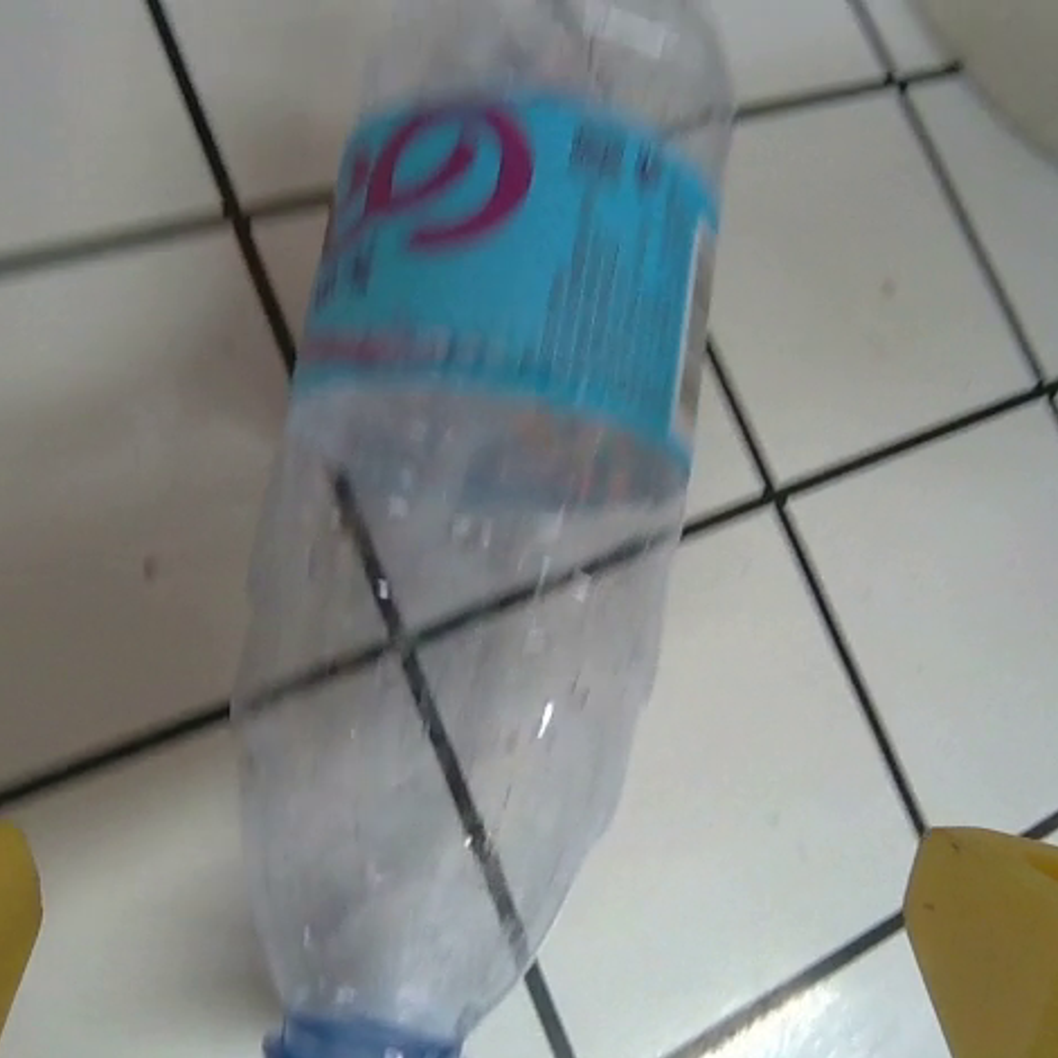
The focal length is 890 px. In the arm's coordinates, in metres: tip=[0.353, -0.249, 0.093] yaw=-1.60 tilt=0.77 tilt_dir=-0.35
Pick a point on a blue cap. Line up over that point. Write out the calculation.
Blue cap: at (316, 1047)
Where the gripper would land: (341, 827)
Offset right in the image ≈ -0.008 m
Offset up in the image ≈ -0.028 m
Image right, in the arm's axes = (cos(yaw), sin(yaw)) = (cos(-1.60), sin(-1.60)) = (-0.029, -1.000)
Image up, in the arm's axes = (-sin(yaw), cos(yaw)) = (1.000, -0.029)
Move = offset right * image right + offset up * image up = -0.008 * (-0.029, -1.000) + (-0.028) * (1.000, -0.029) = (-0.028, 0.009) m
Goal = tip + move = (0.353, -0.249) + (-0.028, 0.009) = (0.325, -0.240) m
Length of the move = sqrt((-0.028)^2 + 0.009^2) = 0.029 m
Lined up before moving (within 0.02 m)? 0.029 >= 0.02, so no
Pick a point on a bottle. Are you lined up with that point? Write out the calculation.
Bottle: at (491, 433)
Where the gripper would land: (341, 827)
Offset right in the image ≈ 0.009 m
Offset up in the image ≈ 0.057 m
Image right, in the arm's axes = (cos(yaw), sin(yaw)) = (cos(-1.60), sin(-1.60)) = (-0.029, -1.000)
Image up, in the arm's axes = (-sin(yaw), cos(yaw)) = (1.000, -0.029)
Move = offset right * image right + offset up * image up = 0.009 * (-0.029, -1.000) + 0.057 * (1.000, -0.029) = (0.057, -0.011) m
Goal = tip + move = (0.353, -0.249) + (0.057, -0.011) = (0.410, -0.260) m
Length of the move = sqrt(0.057^2 + (-0.011)^2) = 0.058 m
Lined up (within 0.02 m)? 0.058 >= 0.02, so no
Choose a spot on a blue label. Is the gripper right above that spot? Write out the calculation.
Blue label: at (512, 253)
Where the gripper would land: (341, 827)
Offset right in the image ≈ 0.011 m
Offset up in the image ≈ 0.082 m
Image right, in the arm's axes = (cos(yaw), sin(yaw)) = (cos(-1.60), sin(-1.60)) = (-0.029, -1.000)
Image up, in the arm's axes = (-sin(yaw), cos(yaw)) = (1.000, -0.029)
Move = offset right * image right + offset up * image up = 0.011 * (-0.029, -1.000) + 0.082 * (1.000, -0.029) = (0.082, -0.013) m
Goal = tip + move = (0.353, -0.249) + (0.082, -0.013) = (0.435, -0.262) m
Length of the move = sqrt(0.082^2 + (-0.013)^2) = 0.083 m
Lined up (within 0.02 m)? 0.083 >= 0.02, so no
